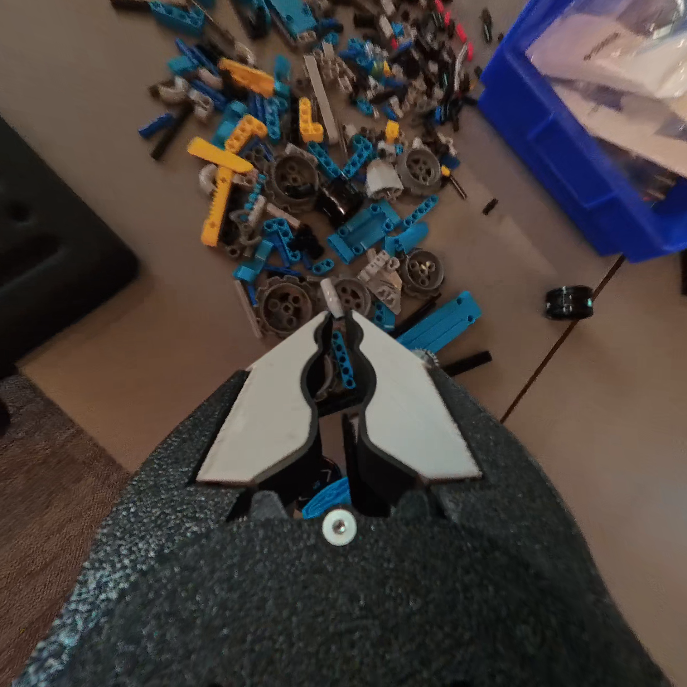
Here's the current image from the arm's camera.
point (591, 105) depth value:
22.9 cm
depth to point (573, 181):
23.5 cm
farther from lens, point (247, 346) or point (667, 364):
Point (667, 364)
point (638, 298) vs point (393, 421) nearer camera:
Point (393, 421)
